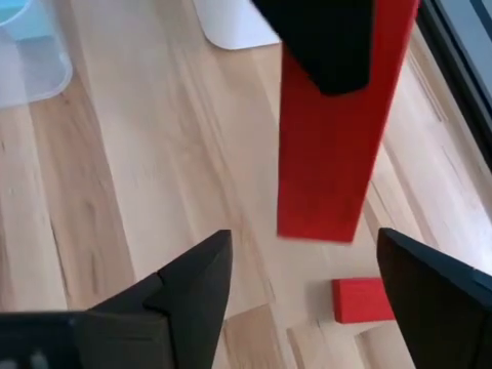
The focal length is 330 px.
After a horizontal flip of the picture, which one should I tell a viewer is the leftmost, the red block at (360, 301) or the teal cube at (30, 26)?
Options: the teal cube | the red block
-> the red block
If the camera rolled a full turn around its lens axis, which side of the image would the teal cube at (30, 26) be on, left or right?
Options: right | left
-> left
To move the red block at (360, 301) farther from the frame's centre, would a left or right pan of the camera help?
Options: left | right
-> left
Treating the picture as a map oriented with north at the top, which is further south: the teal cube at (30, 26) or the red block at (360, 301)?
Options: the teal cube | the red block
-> the red block
